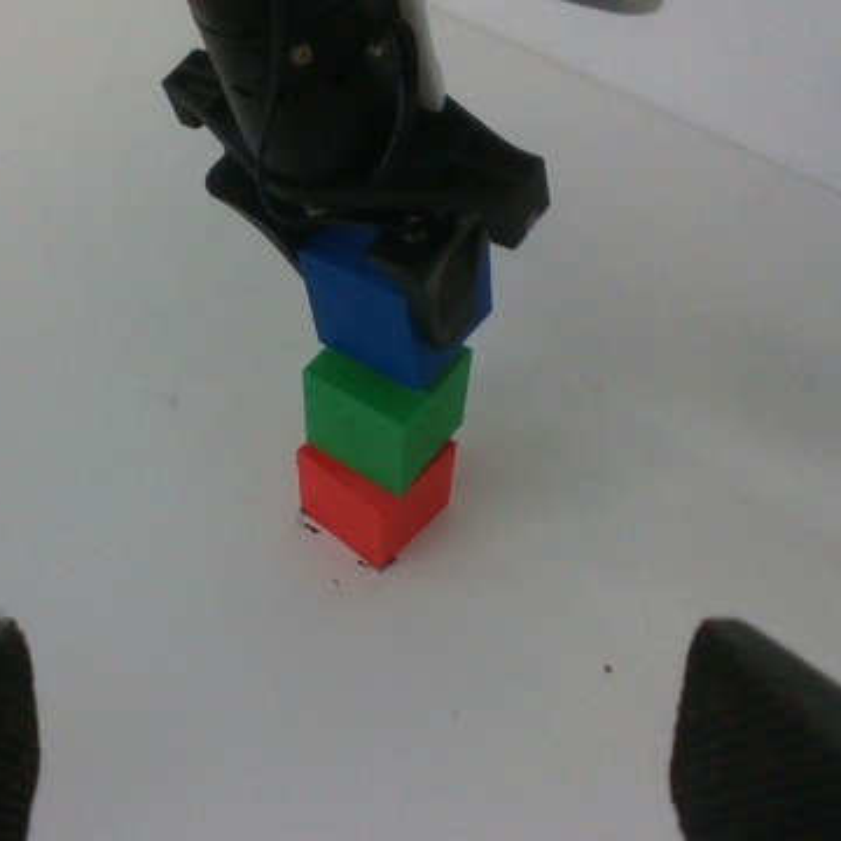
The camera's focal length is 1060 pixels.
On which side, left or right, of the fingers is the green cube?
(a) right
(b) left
a
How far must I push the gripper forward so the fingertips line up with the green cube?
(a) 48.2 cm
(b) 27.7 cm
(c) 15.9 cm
b
